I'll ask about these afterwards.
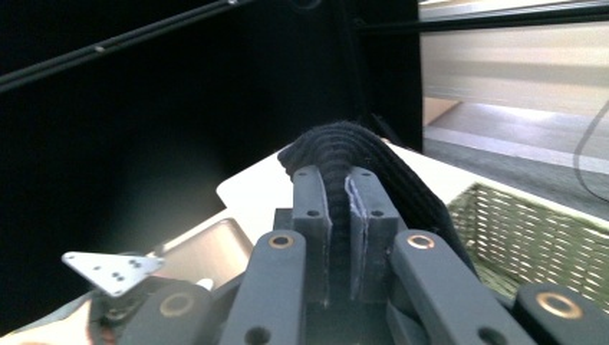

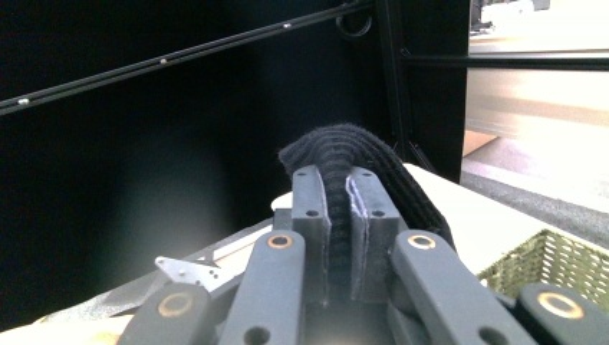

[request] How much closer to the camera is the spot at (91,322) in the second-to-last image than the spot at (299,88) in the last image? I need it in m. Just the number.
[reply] 1.139
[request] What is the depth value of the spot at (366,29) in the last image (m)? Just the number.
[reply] 1.501
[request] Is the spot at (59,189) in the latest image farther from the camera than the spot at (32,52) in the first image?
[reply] yes
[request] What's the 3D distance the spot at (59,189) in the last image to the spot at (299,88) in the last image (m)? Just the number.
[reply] 1.055
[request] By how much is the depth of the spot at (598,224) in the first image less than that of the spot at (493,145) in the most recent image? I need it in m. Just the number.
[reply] 1.722
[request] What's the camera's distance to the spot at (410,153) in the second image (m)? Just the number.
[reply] 1.723
